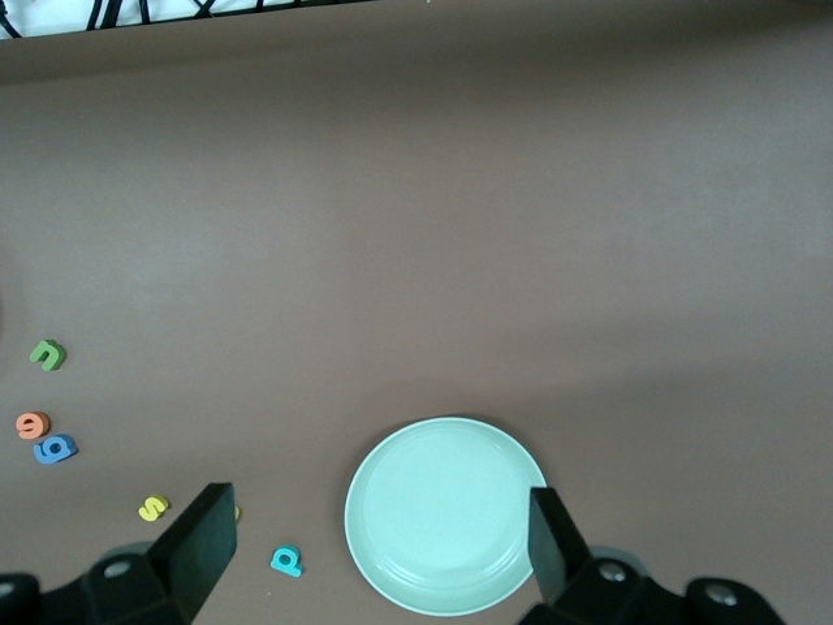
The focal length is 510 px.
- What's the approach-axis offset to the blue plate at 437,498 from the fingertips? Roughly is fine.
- 32 centimetres.
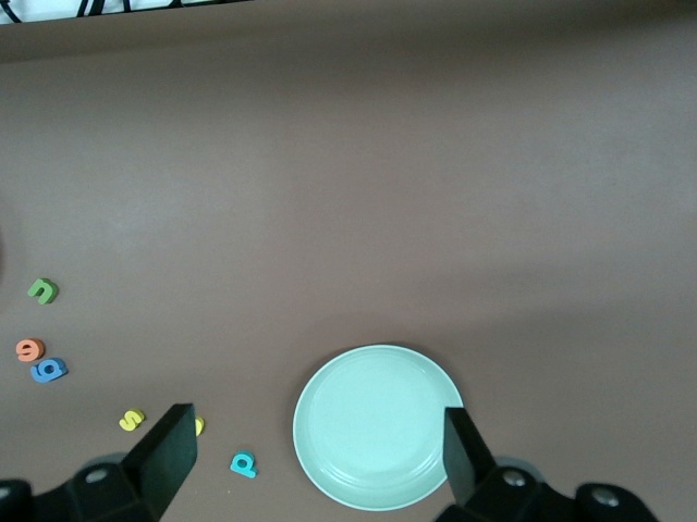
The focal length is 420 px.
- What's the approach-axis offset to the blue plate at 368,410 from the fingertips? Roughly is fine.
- 32 centimetres.
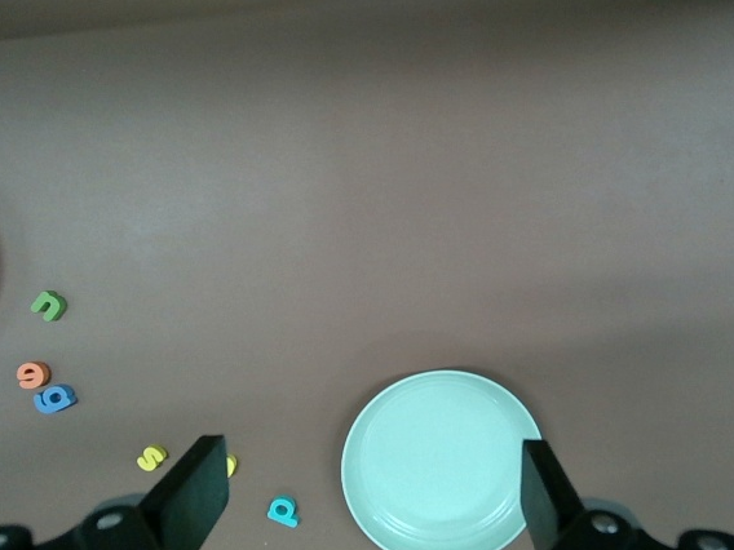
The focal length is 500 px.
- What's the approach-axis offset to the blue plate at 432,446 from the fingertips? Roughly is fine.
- 32 centimetres.
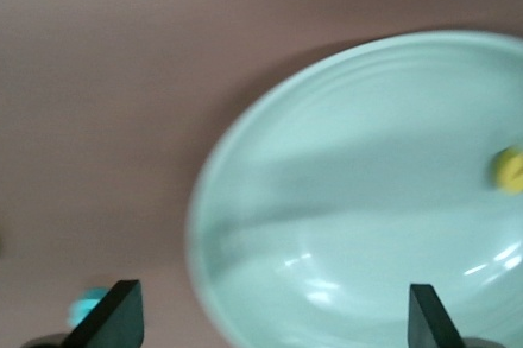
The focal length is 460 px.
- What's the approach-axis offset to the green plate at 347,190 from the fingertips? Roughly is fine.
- 5 centimetres.
